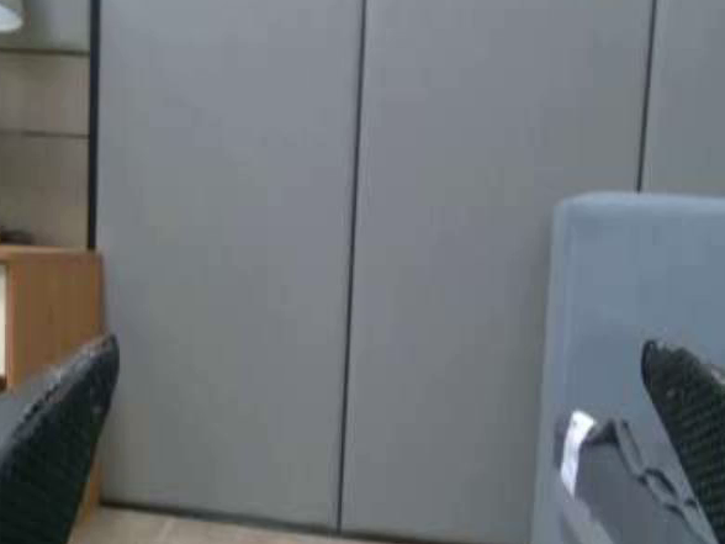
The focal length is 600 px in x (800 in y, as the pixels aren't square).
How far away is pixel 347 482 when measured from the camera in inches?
51.31

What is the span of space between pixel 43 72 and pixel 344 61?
25.43 inches

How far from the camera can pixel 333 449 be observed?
4.262ft

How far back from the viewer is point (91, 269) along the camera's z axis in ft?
4.077

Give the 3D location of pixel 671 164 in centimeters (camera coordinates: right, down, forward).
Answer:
(58.1, -15.0, 120.4)

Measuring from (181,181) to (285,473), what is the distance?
520mm

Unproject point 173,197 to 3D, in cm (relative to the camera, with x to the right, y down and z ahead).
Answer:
(-40.6, -11.6, 128.4)

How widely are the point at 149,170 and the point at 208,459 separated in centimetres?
48.8

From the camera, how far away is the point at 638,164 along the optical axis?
1215 mm

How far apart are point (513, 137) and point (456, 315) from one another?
0.930 ft

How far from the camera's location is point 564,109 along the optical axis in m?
1.217

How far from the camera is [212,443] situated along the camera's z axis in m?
1.316

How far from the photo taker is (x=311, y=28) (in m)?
1.241

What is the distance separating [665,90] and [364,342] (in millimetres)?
676

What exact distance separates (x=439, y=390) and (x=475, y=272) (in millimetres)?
198

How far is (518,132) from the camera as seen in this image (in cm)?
122.6

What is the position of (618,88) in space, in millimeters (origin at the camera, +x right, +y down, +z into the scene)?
(481, -258, 1207)

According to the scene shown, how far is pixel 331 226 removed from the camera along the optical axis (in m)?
1.265
